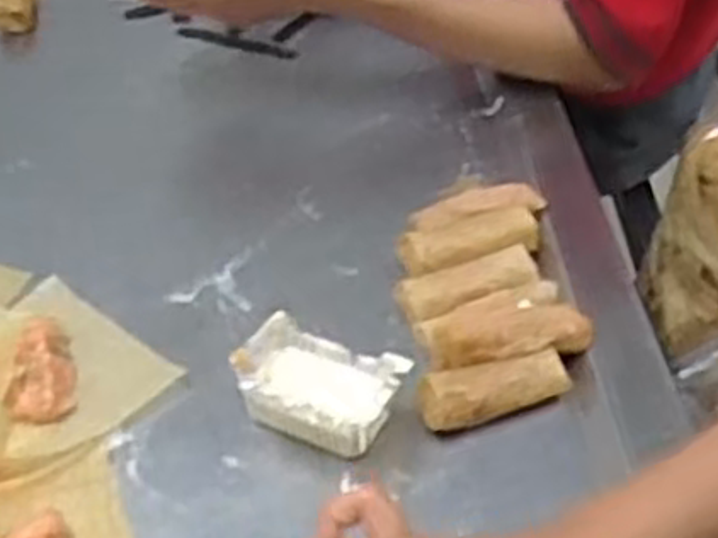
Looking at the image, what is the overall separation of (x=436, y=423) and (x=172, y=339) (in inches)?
6.34

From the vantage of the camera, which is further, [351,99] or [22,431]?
[351,99]

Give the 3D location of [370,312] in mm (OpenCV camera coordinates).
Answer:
(7, 24, 645)

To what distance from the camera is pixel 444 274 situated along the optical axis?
633 millimetres

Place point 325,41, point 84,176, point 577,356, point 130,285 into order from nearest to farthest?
point 577,356 < point 130,285 < point 84,176 < point 325,41

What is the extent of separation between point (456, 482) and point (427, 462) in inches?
0.71

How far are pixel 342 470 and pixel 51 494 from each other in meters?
0.14

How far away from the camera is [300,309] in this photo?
0.65 m

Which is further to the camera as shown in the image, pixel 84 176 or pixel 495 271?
pixel 84 176

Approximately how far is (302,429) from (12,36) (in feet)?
1.60

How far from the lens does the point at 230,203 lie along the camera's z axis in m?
0.72

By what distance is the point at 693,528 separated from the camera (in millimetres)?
425

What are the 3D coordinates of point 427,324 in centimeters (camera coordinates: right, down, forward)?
(3.7, 2.9, 60.7)

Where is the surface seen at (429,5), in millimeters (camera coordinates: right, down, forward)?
(47, -176, 754)

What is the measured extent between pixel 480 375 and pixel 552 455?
0.173 feet

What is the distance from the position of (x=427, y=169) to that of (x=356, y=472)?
10.07 inches

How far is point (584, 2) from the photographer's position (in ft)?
2.50

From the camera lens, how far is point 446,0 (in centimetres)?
75.4

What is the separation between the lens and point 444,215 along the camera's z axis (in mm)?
672

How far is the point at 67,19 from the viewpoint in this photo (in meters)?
0.94

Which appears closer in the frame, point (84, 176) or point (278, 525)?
point (278, 525)

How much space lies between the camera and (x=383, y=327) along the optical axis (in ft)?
2.05

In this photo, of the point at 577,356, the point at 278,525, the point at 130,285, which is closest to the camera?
the point at 278,525
